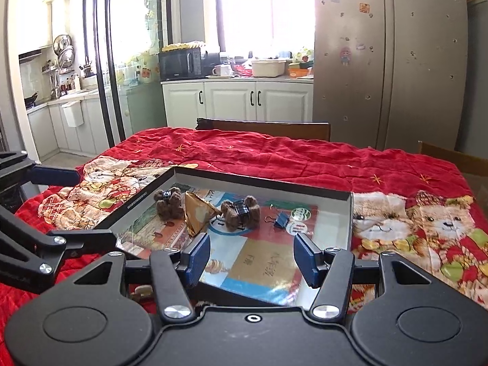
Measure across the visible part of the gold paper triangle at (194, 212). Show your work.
Physical size ≈ 4.3 cm
Endpoints: (186, 225), (203, 200)
Apparent size = √((203 − 186)² + (225 − 200)²) = 30 px
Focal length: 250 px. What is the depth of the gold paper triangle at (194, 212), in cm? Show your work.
Distance from the camera = focal length × physical size / apparent size = 250 × 4.3 / 30 = 35.8 cm
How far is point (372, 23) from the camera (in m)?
1.030
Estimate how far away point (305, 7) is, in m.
1.760
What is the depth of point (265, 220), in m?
0.357
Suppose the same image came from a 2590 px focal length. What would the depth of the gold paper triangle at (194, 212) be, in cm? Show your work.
Distance from the camera = focal length × physical size / apparent size = 2590 × 4.3 / 30 = 371.2 cm
